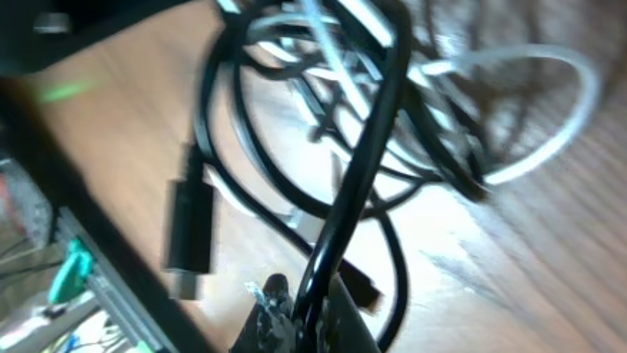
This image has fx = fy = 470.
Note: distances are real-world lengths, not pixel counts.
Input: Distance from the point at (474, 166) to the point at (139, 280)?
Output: 25.9 centimetres
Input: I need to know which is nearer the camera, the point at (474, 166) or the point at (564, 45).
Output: the point at (564, 45)
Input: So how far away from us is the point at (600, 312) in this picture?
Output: 15.6 centimetres
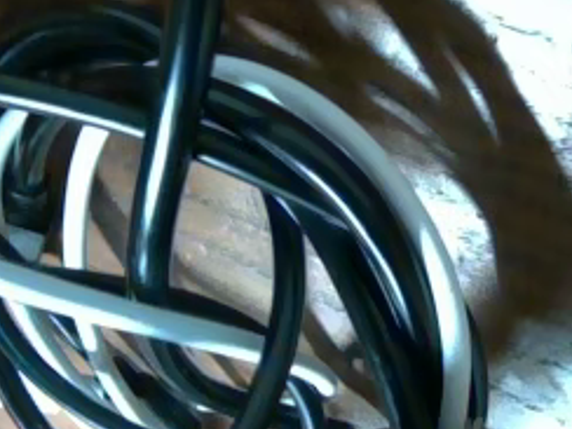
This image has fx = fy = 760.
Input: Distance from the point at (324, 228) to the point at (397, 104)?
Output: 1.7 centimetres
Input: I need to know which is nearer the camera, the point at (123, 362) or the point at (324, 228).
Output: the point at (324, 228)
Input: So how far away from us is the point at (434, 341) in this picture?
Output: 8.8 centimetres
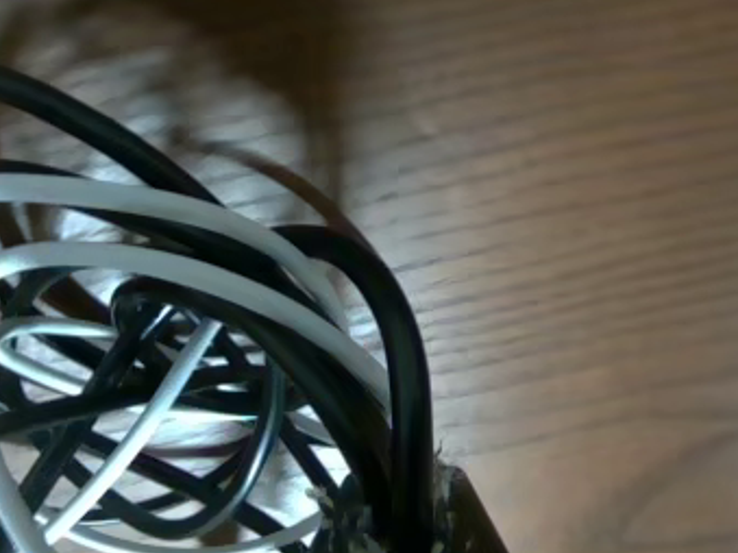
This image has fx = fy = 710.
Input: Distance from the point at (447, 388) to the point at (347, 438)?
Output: 7.4 centimetres
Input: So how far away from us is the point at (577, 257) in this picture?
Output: 15.3 centimetres
